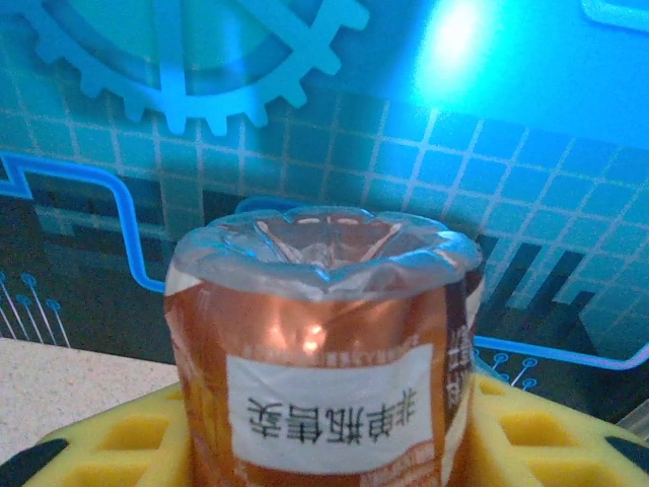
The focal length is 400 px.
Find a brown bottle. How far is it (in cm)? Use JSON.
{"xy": [322, 335], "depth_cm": 5.3}
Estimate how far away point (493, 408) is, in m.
0.072
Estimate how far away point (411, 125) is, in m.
0.315
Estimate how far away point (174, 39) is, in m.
0.290
